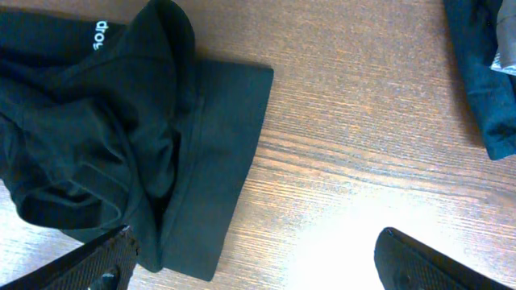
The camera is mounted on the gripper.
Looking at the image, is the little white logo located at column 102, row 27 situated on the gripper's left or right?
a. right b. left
b. left
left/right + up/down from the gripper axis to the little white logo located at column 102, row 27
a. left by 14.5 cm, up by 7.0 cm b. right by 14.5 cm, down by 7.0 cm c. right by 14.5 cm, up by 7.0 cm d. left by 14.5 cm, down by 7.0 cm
a. left by 14.5 cm, up by 7.0 cm
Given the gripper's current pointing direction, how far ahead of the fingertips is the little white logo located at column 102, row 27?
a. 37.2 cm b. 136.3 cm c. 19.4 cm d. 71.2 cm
c. 19.4 cm
